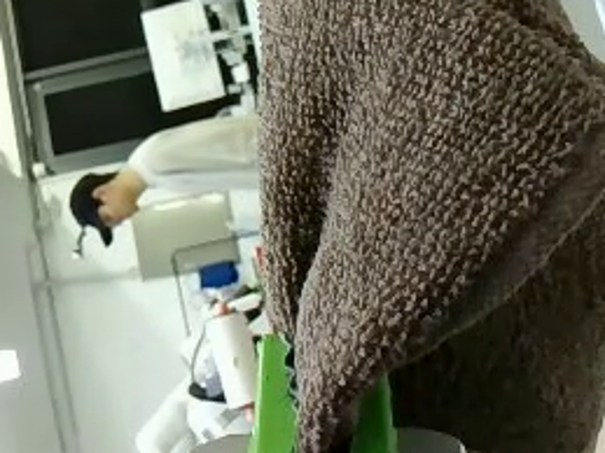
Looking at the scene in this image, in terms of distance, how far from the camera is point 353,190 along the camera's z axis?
0.123 metres

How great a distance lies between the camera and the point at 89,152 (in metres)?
5.500

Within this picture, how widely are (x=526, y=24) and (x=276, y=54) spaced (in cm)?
4.0

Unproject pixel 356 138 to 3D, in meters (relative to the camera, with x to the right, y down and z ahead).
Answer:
(0.008, -0.013, 0.125)

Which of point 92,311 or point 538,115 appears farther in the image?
point 92,311

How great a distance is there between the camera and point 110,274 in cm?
541.3

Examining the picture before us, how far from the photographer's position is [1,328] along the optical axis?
4530 mm

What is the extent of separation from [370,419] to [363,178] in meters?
0.034

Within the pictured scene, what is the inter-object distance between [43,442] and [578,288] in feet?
16.728

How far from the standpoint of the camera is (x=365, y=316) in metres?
0.117

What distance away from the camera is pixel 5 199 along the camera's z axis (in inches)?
204.34

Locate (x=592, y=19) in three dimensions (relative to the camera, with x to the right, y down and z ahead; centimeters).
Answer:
(15.4, -10.3, 42.1)

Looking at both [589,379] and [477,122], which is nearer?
[477,122]

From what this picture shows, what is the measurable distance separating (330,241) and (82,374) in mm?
5447

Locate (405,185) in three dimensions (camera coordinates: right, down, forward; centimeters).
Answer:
(1.4, -0.5, 11.8)

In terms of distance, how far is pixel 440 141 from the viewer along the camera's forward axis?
0.116m

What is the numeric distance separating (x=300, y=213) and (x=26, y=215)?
18.273 feet

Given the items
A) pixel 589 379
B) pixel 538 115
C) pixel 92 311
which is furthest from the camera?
pixel 92 311

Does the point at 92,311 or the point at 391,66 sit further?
the point at 92,311

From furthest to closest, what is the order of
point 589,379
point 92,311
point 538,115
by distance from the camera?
point 92,311 → point 589,379 → point 538,115

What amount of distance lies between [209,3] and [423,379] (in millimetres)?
5503

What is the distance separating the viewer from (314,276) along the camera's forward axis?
0.127 metres

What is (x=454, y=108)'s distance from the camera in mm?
115
